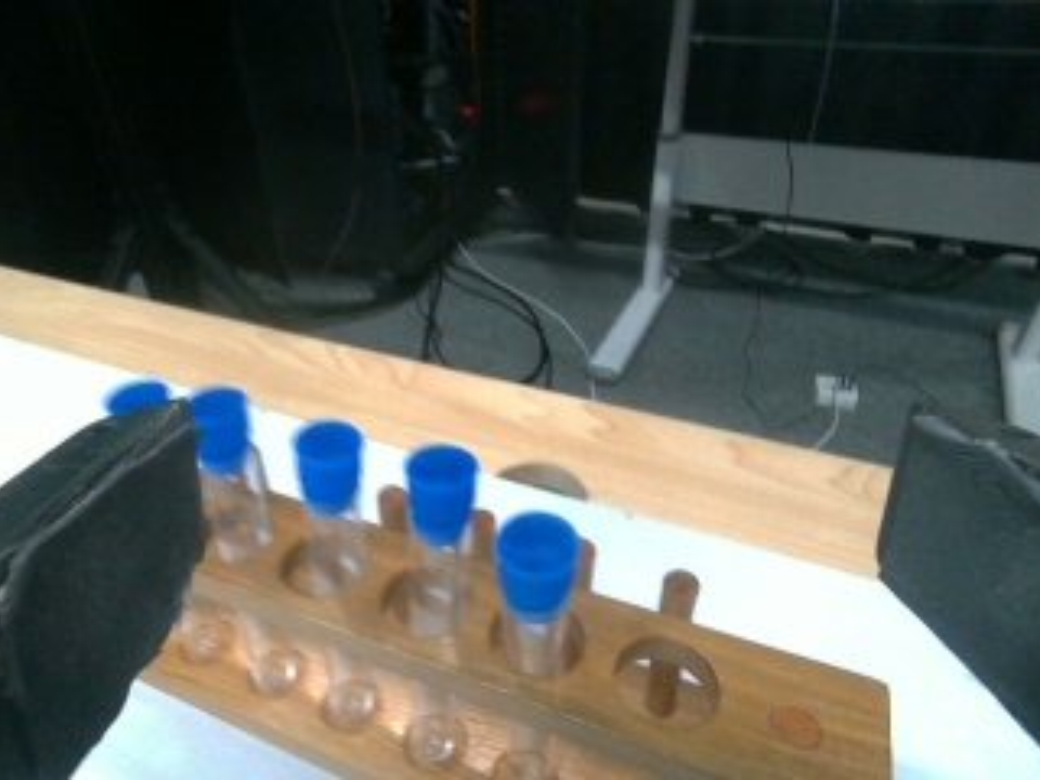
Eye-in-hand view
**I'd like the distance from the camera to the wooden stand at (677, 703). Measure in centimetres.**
22.0 centimetres

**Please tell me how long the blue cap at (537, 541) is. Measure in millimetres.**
20 millimetres

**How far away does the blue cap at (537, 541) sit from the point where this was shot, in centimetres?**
13.9 centimetres

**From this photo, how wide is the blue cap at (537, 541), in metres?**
0.014 metres

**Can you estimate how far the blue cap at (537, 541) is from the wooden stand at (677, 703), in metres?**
0.118 metres

